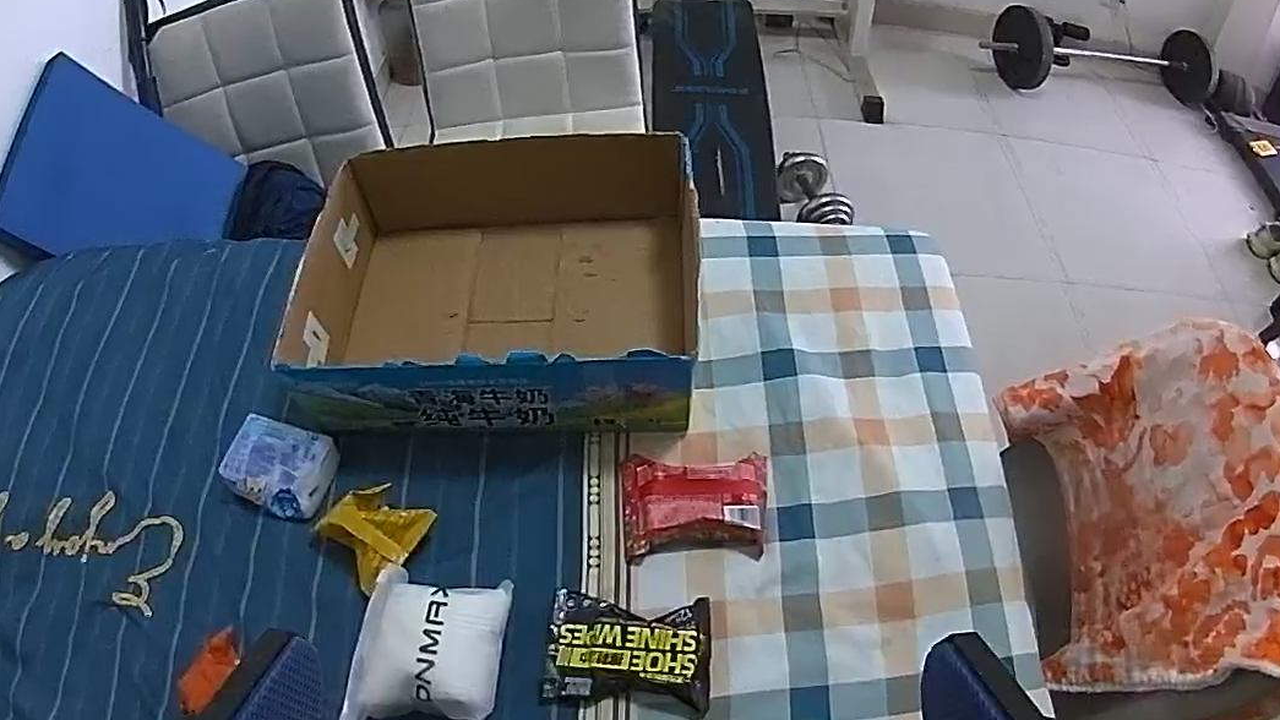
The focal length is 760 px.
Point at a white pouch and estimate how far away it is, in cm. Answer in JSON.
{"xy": [430, 645], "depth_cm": 49.4}
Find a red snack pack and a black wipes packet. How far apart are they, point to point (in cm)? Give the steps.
Red snack pack: at (675, 508), depth ~ 57.2 cm
Black wipes packet: at (600, 645), depth ~ 52.6 cm
Gap across the image ~ 11.0 cm
Depth gap = 57.2 - 52.6 = 4.6 cm
Total distance = sqrt(gap across the image**2 + depth gap**2) = sqrt(11.0**2 + 4.6**2) = 11.9 cm
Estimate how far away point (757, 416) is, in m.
0.631
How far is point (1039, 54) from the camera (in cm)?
186.4
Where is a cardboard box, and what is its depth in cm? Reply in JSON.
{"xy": [472, 281], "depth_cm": 72.6}
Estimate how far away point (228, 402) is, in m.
0.674
